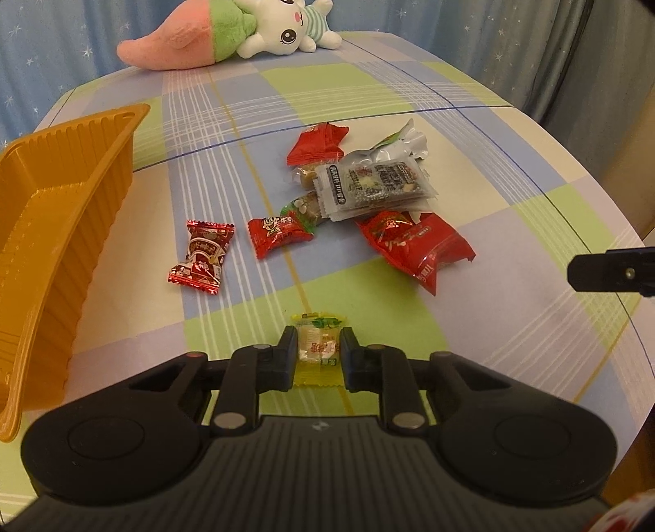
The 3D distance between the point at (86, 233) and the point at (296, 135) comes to 0.22 meters.
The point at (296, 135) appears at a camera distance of 0.29 meters.
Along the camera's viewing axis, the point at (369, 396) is 0.16 meters out.
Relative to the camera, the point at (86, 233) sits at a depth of 0.16 meters.
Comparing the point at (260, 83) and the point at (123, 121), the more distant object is the point at (260, 83).
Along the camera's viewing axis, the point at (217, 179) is 0.25 meters out.
